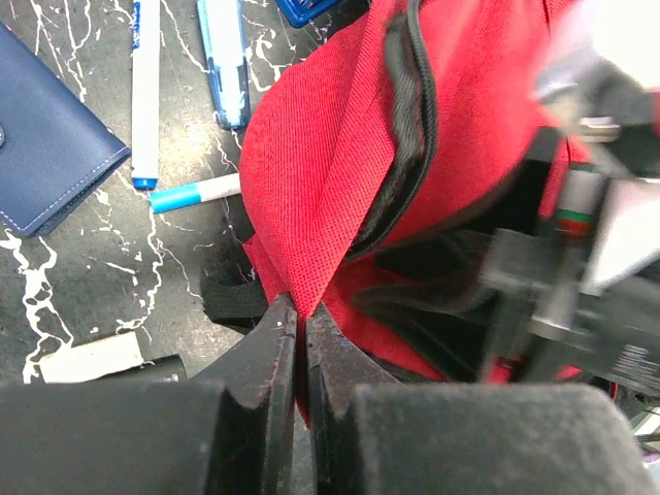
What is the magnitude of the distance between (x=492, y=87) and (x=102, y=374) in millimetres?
262

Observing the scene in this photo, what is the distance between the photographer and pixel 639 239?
0.125 metres

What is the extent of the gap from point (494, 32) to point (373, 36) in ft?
0.256

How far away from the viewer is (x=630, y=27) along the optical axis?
0.099 meters

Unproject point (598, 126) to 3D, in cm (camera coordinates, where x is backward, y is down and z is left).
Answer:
(-10.9, -2.9, -6.4)

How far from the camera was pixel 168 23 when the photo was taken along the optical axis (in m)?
0.273

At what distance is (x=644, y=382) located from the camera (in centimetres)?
15.7

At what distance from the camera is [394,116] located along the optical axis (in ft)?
0.453

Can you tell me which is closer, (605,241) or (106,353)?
(605,241)

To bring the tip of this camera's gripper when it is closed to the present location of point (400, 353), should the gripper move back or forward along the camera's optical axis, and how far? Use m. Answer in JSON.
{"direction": "forward", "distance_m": 0.067}

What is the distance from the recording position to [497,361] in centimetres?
17.4

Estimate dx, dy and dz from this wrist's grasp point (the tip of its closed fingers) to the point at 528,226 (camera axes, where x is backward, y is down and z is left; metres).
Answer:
(-0.038, -0.028, -0.091)

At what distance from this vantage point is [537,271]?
137 millimetres

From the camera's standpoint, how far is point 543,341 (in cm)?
15.4

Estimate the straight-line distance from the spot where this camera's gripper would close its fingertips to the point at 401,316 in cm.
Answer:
7.7

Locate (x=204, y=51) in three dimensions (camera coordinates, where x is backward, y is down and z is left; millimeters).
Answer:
(-282, -126, 81)

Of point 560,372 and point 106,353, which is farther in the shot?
point 106,353

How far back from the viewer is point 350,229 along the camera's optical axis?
13.1 centimetres

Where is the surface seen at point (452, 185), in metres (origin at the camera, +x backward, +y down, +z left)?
(-0.209, -0.029, -0.056)

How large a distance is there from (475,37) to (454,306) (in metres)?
0.116

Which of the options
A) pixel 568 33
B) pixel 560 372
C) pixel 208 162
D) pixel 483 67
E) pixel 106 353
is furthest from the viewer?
pixel 208 162

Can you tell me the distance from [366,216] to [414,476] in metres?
0.116

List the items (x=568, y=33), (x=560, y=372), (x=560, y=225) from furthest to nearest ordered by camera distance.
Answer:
1. (x=560, y=372)
2. (x=560, y=225)
3. (x=568, y=33)

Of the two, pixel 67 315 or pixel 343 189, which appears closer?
pixel 343 189

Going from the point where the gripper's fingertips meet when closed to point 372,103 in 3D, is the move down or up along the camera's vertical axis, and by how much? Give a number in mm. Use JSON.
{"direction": "up", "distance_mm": 66}

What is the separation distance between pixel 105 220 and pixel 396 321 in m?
0.184

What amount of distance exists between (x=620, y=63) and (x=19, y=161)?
26.6 cm
